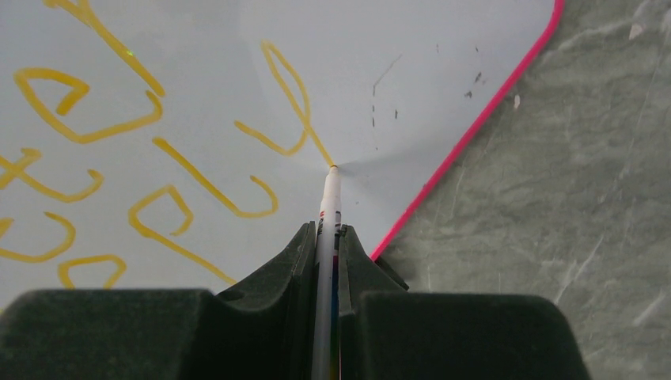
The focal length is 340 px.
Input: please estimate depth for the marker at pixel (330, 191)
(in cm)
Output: 16.8
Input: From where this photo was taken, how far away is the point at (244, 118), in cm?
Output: 16.1
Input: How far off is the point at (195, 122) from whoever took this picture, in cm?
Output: 15.5
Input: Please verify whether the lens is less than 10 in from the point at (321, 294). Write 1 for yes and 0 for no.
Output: 1
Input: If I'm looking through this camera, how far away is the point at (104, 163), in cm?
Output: 15.2
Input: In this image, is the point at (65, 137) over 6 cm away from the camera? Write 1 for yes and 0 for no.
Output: 1
